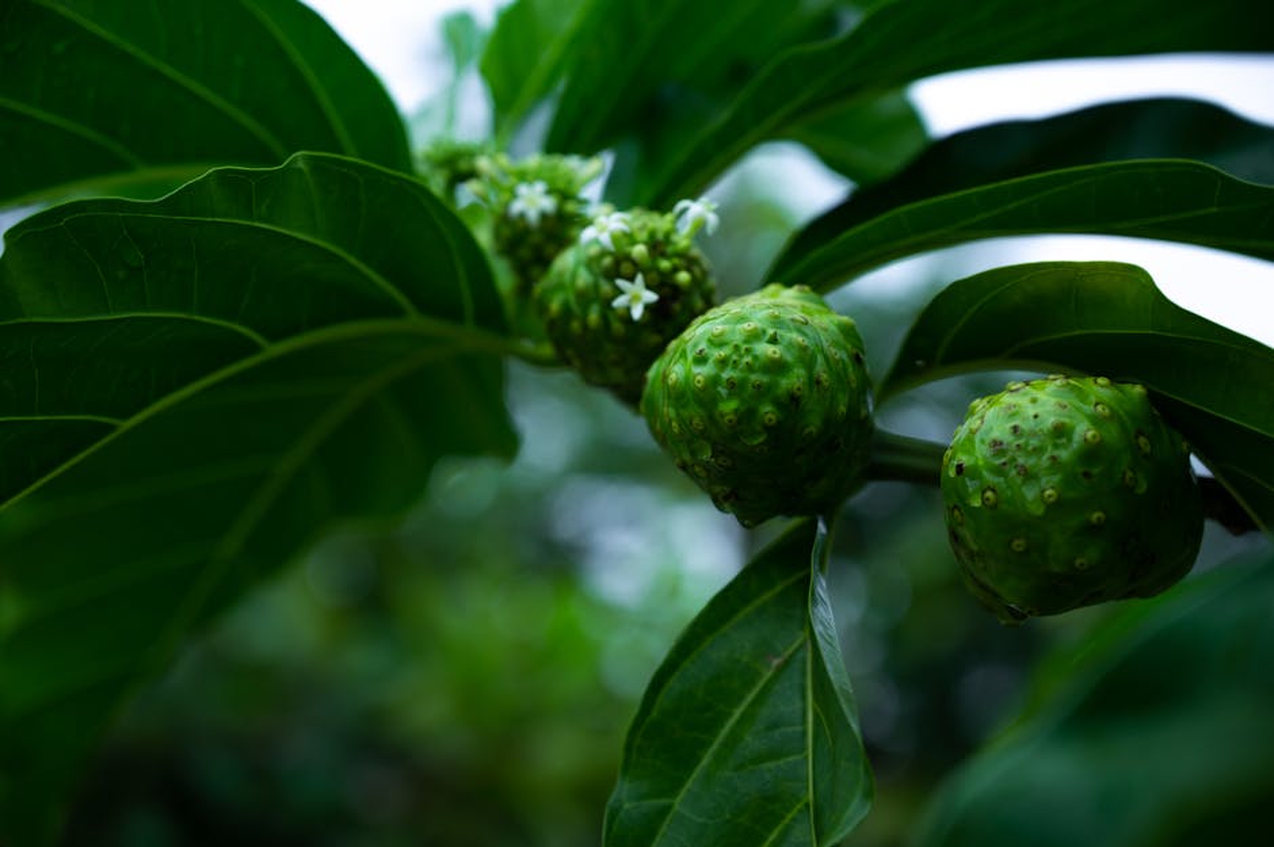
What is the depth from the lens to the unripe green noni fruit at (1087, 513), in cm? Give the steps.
Edges: (941, 498), (1201, 498)
True span parallel to the image plane: about 4.2 cm
Apparent span = 1201 - 941 = 260 px
Focal length: about 1790 px
Depth = focal length * true span / apparent span = 1790 * 4.2 / 260 = 28.9 cm
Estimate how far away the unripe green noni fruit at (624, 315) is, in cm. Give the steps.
Edges: (700, 201), (568, 367)
True span parallel to the image plane: about 4.1 cm
Apparent span = sqrt((700 - 568)^2 + (367 - 201)^2) = 212 px
Depth = focal length * true span / apparent span = 1790 * 4.1 / 212 = 34.6 cm
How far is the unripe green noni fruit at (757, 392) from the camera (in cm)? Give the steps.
Edges: (754, 291), (754, 528)
True span parallel to the image plane: about 4.0 cm
Apparent span = 528 - 291 = 237 px
Depth = focal length * true span / apparent span = 1790 * 4.0 / 237 = 30.2 cm
